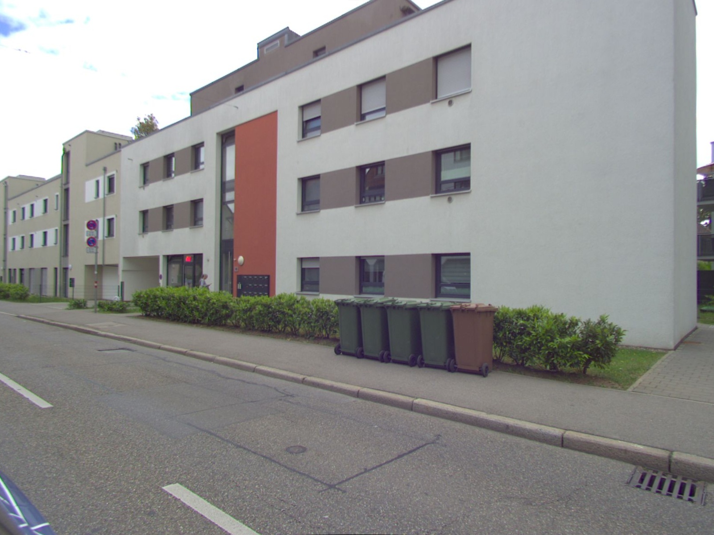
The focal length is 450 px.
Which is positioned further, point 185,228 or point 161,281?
point 161,281

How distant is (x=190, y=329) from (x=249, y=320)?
274 cm

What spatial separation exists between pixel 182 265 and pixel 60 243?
1999cm

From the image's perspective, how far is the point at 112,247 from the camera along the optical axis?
97.2 feet

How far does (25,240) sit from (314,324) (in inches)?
1847

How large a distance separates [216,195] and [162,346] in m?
12.4

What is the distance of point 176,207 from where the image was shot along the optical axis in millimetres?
23709

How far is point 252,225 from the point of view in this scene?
63.2 feet

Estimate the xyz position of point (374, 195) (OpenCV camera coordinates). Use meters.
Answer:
(0.59, -2.37, 15.08)

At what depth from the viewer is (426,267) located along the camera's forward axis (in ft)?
43.8

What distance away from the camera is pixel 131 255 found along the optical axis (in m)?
27.4

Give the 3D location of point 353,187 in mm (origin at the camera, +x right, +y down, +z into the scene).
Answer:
(-125, -2671, 15378)

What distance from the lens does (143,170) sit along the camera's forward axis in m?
27.1

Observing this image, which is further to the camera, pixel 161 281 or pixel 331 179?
pixel 161 281

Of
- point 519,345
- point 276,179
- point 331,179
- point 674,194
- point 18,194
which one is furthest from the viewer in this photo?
point 18,194

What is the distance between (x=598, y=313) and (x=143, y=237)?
24369 millimetres

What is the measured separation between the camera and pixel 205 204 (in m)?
21.9

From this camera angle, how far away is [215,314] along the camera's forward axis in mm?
12781

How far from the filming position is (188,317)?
13742 mm

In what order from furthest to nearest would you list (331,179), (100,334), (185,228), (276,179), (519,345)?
(185,228) → (276,179) → (331,179) → (100,334) → (519,345)

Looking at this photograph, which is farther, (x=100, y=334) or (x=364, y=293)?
(x=364, y=293)

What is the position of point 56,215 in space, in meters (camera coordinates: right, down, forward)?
(-25.34, -4.30, 37.60)

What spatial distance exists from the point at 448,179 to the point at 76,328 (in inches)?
486
